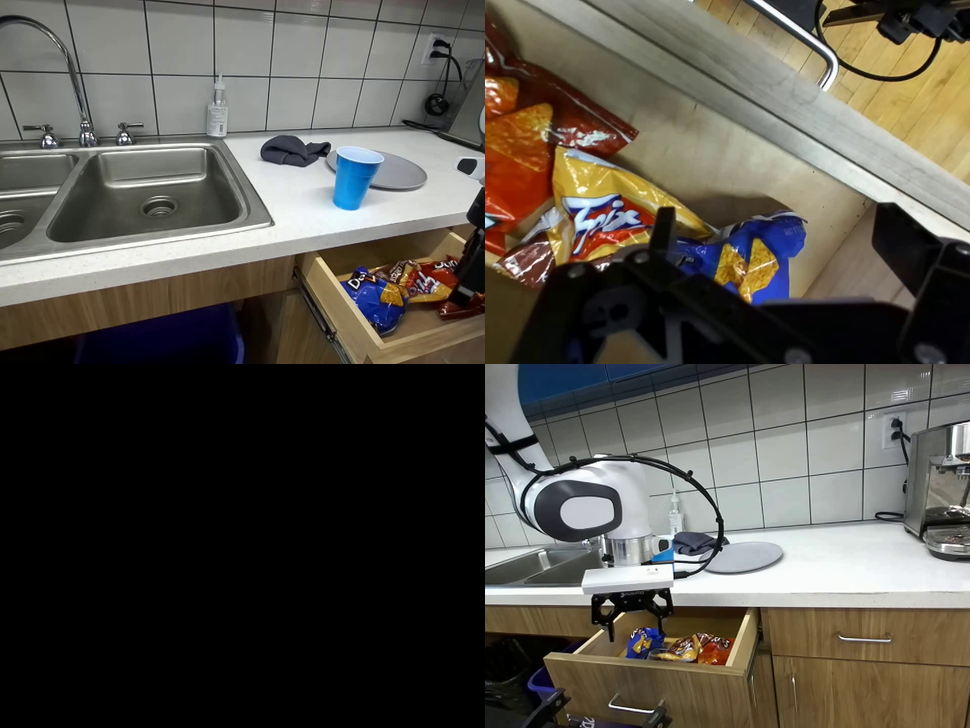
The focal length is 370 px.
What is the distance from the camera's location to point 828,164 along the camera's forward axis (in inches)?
7.49

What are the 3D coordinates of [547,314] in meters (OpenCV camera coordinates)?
(-0.044, 0.033, 0.089)

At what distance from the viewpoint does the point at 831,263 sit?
0.322m

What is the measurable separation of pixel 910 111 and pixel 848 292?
943 millimetres

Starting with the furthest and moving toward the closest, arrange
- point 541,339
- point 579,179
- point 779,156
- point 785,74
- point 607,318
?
point 779,156
point 579,179
point 785,74
point 607,318
point 541,339

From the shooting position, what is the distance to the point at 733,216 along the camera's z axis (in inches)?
11.96

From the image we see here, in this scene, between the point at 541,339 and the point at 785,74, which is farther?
the point at 785,74

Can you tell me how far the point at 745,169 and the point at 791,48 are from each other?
762mm

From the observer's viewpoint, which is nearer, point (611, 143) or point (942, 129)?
point (611, 143)

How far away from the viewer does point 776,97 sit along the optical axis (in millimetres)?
165

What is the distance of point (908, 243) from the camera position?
13.8 cm

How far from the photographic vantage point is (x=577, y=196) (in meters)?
0.221

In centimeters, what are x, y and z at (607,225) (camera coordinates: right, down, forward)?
(-7.8, 2.8, 23.6)

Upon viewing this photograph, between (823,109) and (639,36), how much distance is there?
0.086 metres

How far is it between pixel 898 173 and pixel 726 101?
97mm

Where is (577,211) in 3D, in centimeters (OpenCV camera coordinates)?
(-9.2, 1.8, 22.3)

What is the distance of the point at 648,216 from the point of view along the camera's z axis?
0.252 m

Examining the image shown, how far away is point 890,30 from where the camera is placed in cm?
27.5

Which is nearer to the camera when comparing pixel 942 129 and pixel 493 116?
pixel 493 116

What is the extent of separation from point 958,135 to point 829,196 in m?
1.041

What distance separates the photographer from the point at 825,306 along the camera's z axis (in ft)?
0.322

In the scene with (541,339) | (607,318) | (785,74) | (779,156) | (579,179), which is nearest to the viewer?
(541,339)

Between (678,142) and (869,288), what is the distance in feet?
0.575
